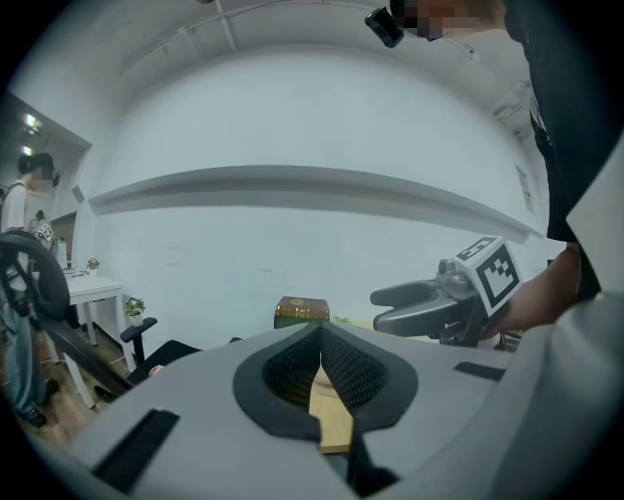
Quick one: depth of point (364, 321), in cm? Around 74 centimetres.
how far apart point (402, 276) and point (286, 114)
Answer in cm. My estimate is 111 centimetres.
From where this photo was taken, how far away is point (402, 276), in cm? Close to 79 centimetres.
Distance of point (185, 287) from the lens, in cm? 72 centimetres from the camera.
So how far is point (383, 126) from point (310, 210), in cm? That's roughly 66 centimetres.
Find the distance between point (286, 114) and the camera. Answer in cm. Approximately 65 centimetres.
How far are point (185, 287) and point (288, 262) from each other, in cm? roughly 64 centimetres
